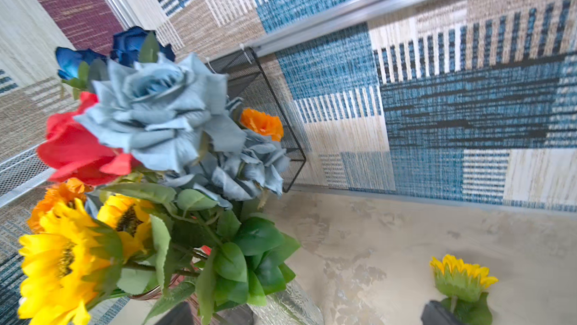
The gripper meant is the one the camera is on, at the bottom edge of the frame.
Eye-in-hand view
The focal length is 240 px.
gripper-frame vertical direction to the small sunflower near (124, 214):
Down.
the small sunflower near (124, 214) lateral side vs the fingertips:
Left.
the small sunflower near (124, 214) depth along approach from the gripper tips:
120 mm.
